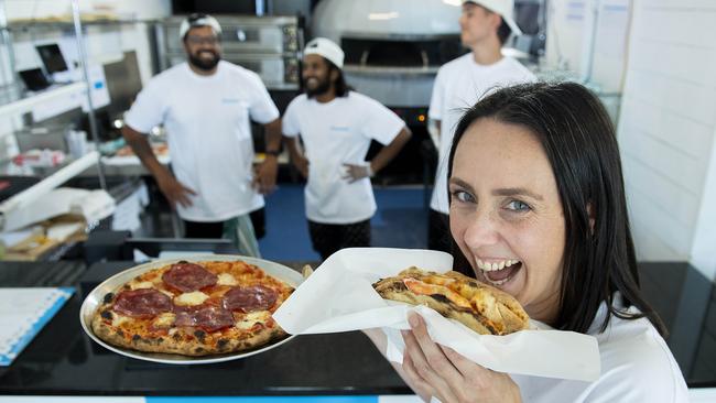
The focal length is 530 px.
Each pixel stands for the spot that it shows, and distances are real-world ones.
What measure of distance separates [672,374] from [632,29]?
2.36 metres

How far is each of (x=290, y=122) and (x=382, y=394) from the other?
213 centimetres

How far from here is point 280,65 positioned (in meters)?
5.34

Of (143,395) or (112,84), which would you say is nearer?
(143,395)

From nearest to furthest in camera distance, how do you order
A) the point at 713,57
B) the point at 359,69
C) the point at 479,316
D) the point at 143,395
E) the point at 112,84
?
the point at 479,316
the point at 143,395
the point at 713,57
the point at 112,84
the point at 359,69

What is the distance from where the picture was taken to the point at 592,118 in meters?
0.99

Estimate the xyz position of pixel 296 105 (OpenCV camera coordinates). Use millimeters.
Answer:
(-355, -559, 3088)

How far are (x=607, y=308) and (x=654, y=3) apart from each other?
80.6 inches

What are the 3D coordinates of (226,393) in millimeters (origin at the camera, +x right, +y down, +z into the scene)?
(-320, 467, 1293)

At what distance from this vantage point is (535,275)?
3.29 ft

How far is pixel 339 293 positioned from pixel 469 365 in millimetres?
264

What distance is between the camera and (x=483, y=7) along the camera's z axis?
2.76 m

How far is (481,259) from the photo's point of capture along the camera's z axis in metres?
1.01

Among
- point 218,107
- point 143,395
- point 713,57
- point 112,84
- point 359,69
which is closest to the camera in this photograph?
point 143,395

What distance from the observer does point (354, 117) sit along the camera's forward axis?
9.66 ft

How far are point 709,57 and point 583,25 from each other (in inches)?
75.3

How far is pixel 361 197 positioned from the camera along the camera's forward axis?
3006 millimetres

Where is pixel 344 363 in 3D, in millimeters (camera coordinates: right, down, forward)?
(-36, 423, 1387)

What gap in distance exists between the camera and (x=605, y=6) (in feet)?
11.0

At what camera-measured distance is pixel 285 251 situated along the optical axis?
434cm

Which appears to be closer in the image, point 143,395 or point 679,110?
point 143,395

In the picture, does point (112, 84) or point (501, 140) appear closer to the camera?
point (501, 140)

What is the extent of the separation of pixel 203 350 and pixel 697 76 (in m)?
2.07
